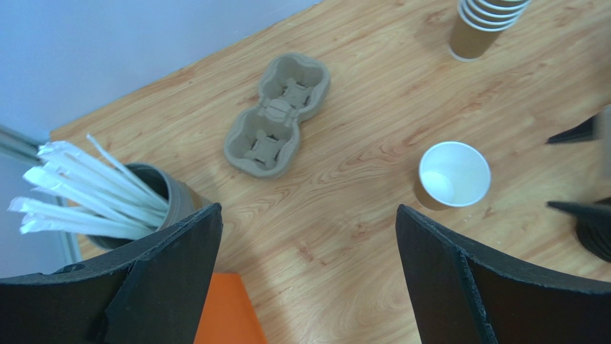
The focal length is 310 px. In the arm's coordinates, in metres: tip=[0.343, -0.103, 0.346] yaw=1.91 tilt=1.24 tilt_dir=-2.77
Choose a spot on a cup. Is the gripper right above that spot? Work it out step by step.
Cup: at (455, 173)
Where the gripper would land: (331, 267)
Offset right in the picture ≈ 0.186 m
Offset up in the picture ≈ 0.130 m
Picture right, in the arm's axes = (cos(yaw), sin(yaw)) = (cos(1.91), sin(1.91)) = (-0.333, 0.943)
Picture up, in the arm's axes = (-sin(yaw), cos(yaw)) = (-0.943, -0.333)
Move = offset right · picture right + offset up · picture up = 0.186 · (-0.333, 0.943) + 0.130 · (-0.943, -0.333) = (-0.185, 0.132) m
Goal = tip + move = (0.343, -0.103) + (-0.185, 0.132) = (0.158, 0.029) m
Distance to move = √((-0.185)² + 0.132²) = 0.227 m
Lined up (within 0.02 m)? 0.227 ≥ 0.02, so no
